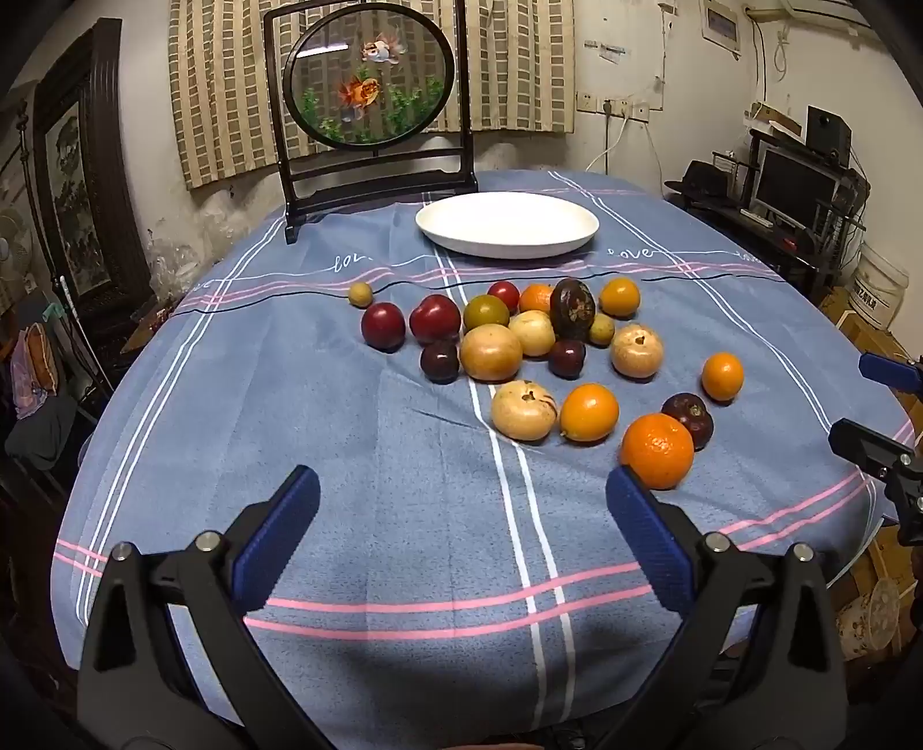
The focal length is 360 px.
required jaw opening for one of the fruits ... 1.8 inches
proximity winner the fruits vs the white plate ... the fruits
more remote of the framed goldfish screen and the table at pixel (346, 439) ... the framed goldfish screen
